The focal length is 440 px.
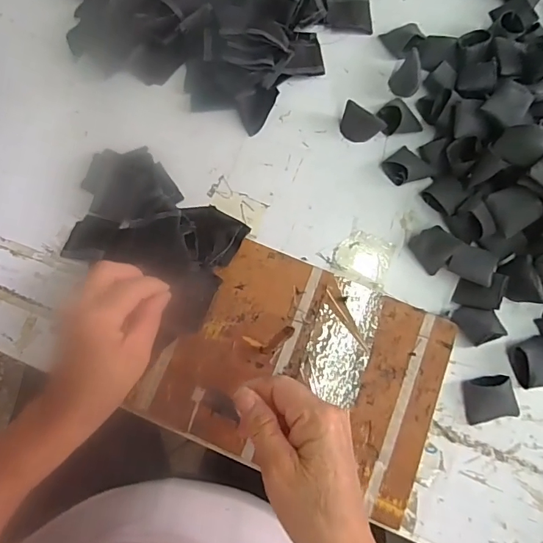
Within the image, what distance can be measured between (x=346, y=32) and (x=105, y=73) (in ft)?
0.899

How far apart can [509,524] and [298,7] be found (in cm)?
52.0

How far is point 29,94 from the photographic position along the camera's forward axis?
0.447m

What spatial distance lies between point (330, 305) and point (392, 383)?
84 mm

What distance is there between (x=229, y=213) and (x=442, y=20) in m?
0.332

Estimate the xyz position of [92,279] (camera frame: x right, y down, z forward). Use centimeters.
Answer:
(-12.7, 0.4, 30.2)

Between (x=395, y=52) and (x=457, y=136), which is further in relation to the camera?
(x=395, y=52)

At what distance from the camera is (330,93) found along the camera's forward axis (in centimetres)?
46.7

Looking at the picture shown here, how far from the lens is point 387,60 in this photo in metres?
0.480

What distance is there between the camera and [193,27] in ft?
1.468

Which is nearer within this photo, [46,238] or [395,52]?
[46,238]

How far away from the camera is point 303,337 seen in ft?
1.352

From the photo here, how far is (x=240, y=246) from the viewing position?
1.374ft

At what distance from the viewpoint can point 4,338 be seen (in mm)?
403

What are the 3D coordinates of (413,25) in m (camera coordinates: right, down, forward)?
(0.158, -0.276, 0.482)

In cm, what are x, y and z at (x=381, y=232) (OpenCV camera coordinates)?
(10.7, -4.1, 44.6)

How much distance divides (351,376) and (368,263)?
0.356 ft

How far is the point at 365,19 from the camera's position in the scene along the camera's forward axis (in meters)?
0.484

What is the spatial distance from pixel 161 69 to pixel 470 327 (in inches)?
15.87

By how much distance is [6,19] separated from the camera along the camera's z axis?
459 millimetres
